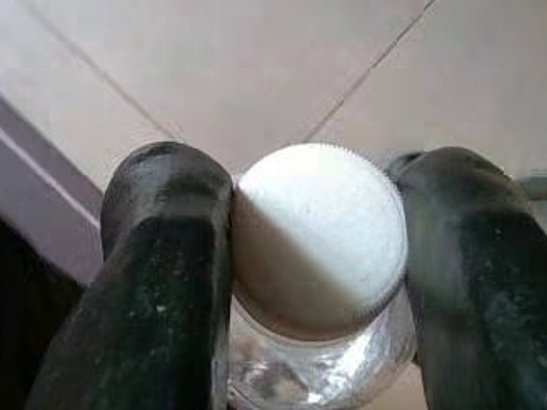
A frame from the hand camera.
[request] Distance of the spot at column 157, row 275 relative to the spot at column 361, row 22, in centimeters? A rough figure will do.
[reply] 57 cm.
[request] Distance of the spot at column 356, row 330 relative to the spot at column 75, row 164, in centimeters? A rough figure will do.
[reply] 66 cm.
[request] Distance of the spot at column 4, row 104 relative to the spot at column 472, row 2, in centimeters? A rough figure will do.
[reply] 48 cm.
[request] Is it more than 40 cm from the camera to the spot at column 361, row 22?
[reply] Yes.
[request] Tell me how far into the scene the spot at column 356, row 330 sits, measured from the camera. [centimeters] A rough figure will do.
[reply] 9 cm.
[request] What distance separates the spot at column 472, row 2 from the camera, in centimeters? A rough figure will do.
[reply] 59 cm.
